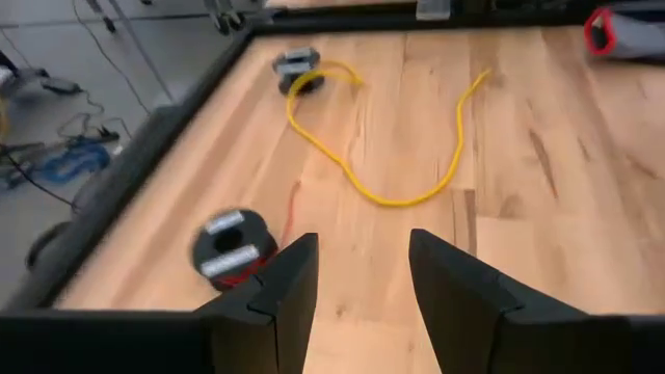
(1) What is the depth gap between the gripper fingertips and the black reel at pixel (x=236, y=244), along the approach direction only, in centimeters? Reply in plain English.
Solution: 15.2 cm in the pointing direction.
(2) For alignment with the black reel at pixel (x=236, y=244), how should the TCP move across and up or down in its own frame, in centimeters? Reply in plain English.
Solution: Shift 9.3 cm to the left and 8.4 cm down.
